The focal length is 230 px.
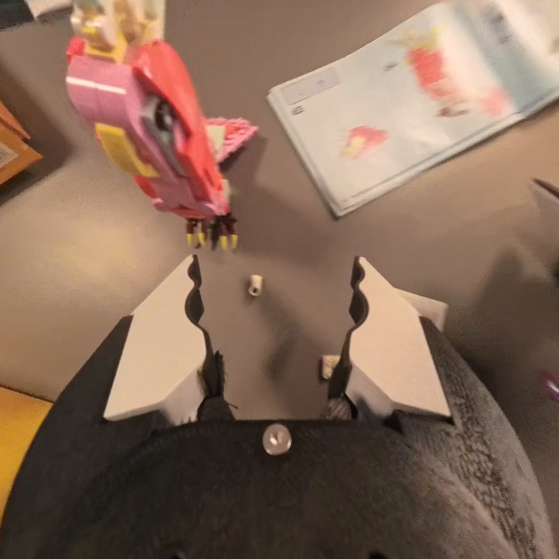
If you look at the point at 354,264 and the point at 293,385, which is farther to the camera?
the point at 293,385

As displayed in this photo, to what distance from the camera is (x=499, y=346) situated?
7.69 inches

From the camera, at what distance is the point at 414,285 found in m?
0.197

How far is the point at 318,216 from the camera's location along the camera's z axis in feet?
0.650

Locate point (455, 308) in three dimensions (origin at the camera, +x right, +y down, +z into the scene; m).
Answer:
(0.148, 0.024, 0.197)

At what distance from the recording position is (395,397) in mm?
62

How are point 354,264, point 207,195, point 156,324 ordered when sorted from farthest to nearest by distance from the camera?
point 354,264
point 207,195
point 156,324

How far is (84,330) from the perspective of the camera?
0.177 metres

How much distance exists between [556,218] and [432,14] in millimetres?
209

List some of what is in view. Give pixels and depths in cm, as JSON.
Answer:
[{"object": "booklet", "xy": [408, 121], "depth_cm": 20.8}, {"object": "grey table", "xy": [75, 272], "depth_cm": 18.1}, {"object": "orange box", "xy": [12, 151], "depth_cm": 16.7}, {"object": "pink wedge plate", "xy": [234, 136], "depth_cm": 17.9}, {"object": "Lego bird model", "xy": [157, 127], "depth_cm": 7.6}]

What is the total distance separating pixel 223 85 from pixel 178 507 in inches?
10.50

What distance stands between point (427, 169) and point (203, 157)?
0.656ft

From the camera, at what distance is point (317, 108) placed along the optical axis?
0.206 metres

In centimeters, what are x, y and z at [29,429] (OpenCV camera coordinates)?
(-14.3, 8.6, 13.4)

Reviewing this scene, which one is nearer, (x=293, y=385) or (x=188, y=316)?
(x=188, y=316)

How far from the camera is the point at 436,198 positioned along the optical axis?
0.676 ft

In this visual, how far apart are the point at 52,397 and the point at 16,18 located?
31.3 cm

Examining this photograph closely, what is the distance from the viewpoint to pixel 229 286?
0.188 metres
